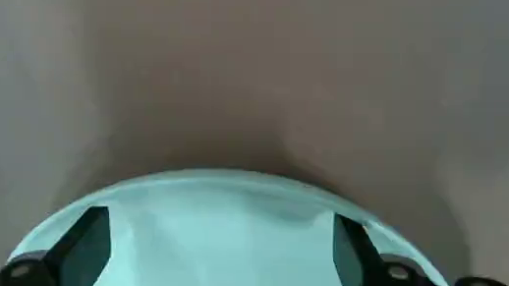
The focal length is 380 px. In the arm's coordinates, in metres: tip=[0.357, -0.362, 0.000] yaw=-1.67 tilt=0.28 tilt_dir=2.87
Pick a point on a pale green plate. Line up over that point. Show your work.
Pale green plate: pixel (218, 217)
Spot straight below the gripper: (224, 213)
Gap right in the picture ~ -0.001 m
Gap up in the picture ~ 0.002 m
Picture right, in the arm's axes = (cos(yaw), sin(yaw)) = (cos(-1.67), sin(-1.67)) = (-0.099, -0.995)
Picture up, in the arm's axes = (-sin(yaw), cos(yaw)) = (0.995, -0.099)
Move = gap right * picture right + gap up * picture up = -0.001 * (-0.099, -0.995) + 0.002 * (0.995, -0.099) = (0.002, 0.001) m
Target = tip + move = (0.357, -0.362) + (0.002, 0.001) = (0.359, -0.361) m
Length of the move = sqrt(0.002**2 + 0.001**2) = 0.002 m
Lined up to begin with (within 0.02 m)? 0.002 < 0.02, so yes
